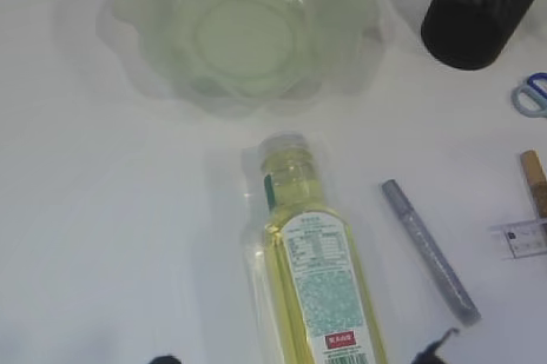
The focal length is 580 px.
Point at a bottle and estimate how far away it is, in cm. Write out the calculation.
Position in the image: (314, 292)
Edges: (270, 285), (358, 261)
Size in the image = sqrt((358 - 270)^2 + (285 - 261)^2) = 91 px
True size ≈ 6.1 cm
Depth = focal length * true size / size in the image = 580 * 6.1 / 91 = 38.9 cm
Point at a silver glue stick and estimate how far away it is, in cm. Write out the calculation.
Position in the image: (428, 249)
Edges: (385, 181), (473, 324)
Size in the image = sqrt((473 - 385)^2 + (324 - 181)^2) = 168 px
True size ≈ 13.0 cm
Depth = focal length * true size / size in the image = 580 * 13.0 / 168 = 44.9 cm
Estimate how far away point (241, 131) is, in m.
0.486
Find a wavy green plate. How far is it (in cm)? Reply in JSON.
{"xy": [242, 37], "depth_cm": 52.7}
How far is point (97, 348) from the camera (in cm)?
39.8
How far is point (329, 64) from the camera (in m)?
0.517
